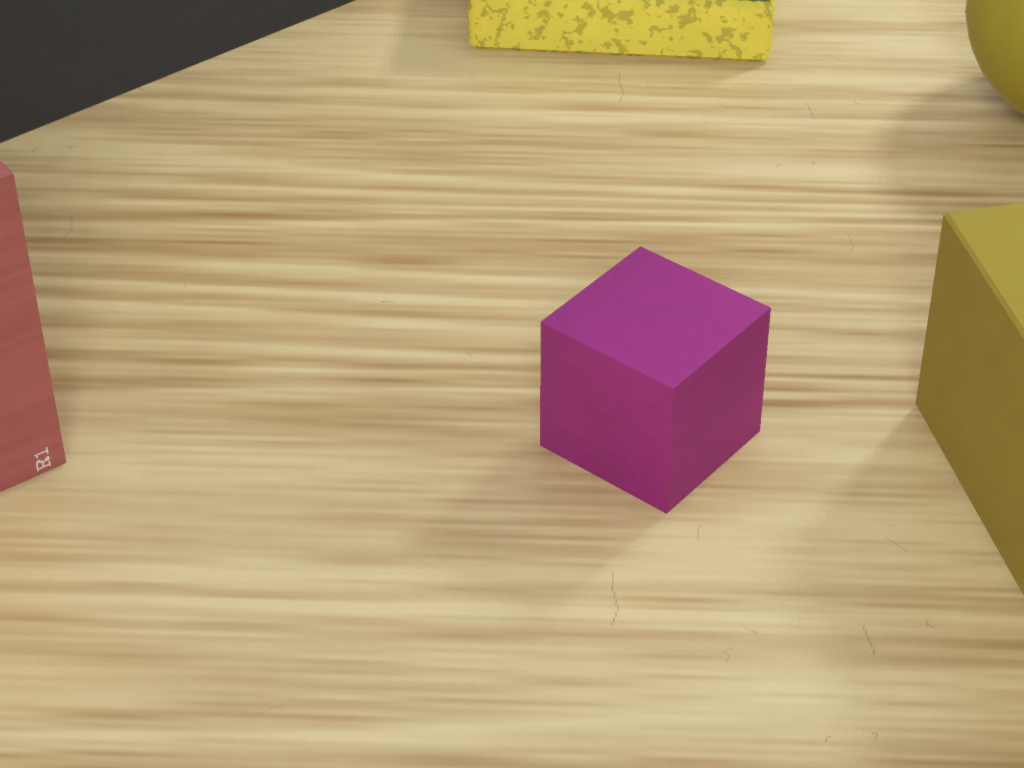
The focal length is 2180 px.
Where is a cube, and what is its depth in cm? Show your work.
Pixel: (652, 377)
Opposite edges: (599, 477), (700, 275)
Apparent size = √((700 - 599)² + (477 - 275)²) = 226 px
True size ≈ 5.0 cm
Distance from the camera = focal length × true size / apparent size = 2180 × 5.0 / 226 = 48.2 cm
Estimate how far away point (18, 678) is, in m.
0.440
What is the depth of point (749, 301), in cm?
47.6
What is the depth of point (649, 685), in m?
0.438
